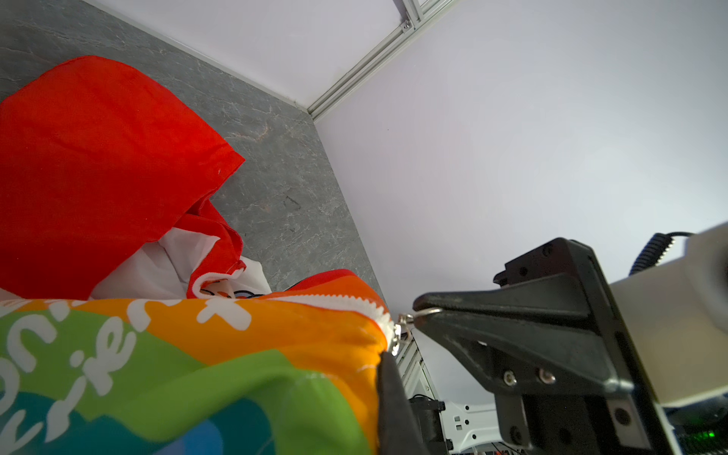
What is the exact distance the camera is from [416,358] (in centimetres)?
73.1

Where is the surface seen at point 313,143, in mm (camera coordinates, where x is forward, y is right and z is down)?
(744, -161, -220)

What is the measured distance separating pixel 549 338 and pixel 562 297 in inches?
0.91

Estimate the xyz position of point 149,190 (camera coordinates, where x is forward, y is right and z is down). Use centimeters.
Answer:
(31.2, -26.8, -3.9)

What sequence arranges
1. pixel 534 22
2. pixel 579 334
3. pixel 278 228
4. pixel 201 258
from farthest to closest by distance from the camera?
pixel 534 22 → pixel 278 228 → pixel 201 258 → pixel 579 334

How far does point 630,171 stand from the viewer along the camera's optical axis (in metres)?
0.55

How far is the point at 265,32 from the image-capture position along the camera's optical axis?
21.63 inches

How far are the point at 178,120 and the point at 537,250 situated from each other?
456 millimetres

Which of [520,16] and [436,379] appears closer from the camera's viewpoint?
[520,16]

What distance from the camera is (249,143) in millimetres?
520

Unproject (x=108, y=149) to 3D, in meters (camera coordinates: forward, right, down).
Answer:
(0.298, -0.304, -0.082)

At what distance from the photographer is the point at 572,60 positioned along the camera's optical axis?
578mm

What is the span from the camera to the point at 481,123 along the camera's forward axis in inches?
26.05

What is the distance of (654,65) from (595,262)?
0.68m

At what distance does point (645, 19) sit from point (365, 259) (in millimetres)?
783

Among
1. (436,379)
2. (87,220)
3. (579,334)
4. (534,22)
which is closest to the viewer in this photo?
(579,334)

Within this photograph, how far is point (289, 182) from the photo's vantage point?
0.58 metres

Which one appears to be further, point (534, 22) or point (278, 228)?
point (534, 22)

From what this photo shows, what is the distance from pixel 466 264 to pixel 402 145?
36.2 centimetres

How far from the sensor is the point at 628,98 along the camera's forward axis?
543mm

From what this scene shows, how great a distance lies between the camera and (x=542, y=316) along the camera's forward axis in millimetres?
119

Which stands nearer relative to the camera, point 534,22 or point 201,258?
point 201,258

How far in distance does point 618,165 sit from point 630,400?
0.65 m
